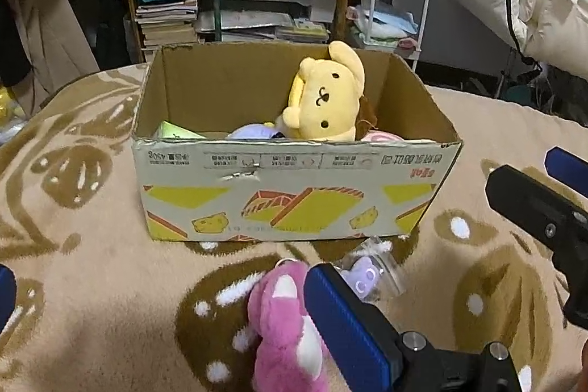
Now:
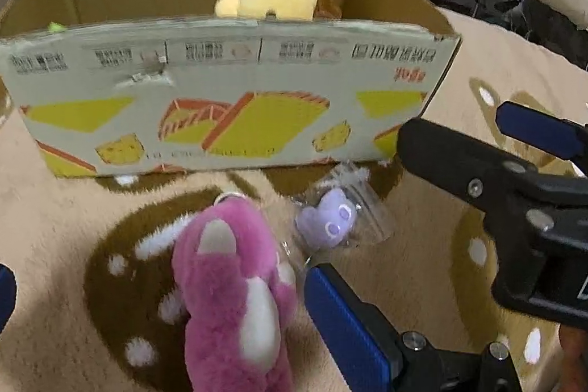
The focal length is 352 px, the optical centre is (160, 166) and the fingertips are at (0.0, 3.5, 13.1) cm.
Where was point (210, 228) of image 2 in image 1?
[281, 280]
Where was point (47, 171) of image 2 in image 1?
[144, 234]
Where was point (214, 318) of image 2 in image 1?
[282, 340]
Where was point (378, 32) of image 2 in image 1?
[400, 146]
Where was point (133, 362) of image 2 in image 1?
[211, 379]
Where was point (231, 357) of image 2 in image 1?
[292, 366]
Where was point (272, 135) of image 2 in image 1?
[321, 217]
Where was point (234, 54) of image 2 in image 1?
[303, 163]
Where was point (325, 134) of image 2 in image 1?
[359, 217]
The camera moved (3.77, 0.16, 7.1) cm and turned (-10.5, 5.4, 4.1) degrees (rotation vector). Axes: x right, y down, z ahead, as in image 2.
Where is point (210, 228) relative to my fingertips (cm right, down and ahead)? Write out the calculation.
Match in image 1: (281, 280)
Lens distortion: too large to triangulate
Estimated depth ≈ 14.6 cm
Right of the camera = (x − centre x) × depth ÷ focal length = (210 − 160) × 14.6 ÷ 352 = 2.1 cm
Down from the camera = (y − centre y) × depth ÷ focal length = (228 − 166) × 14.6 ÷ 352 = 2.6 cm
Offset = (right, down, depth) − fingertips = (2.1, 2.6, 14.6) − (0.0, 3.5, 13.1) = (2.1, -0.9, 1.5) cm
Would the fingertips close on that exact spot? no
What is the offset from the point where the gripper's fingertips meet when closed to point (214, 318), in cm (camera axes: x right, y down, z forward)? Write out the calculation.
Match in image 1: (282, 340)
Lens distortion: too large to triangulate
Estimated depth ≈ 13.0 cm
Right of the camera ≈ 2.2 cm
Down from the camera ≈ 6.1 cm
Offset = (right, down, depth) − fingertips = (2.2, 6.1, 13.0) − (0.0, 3.5, 13.1) = (2.2, 2.6, -0.1) cm
Would the fingertips close on that exact spot? no
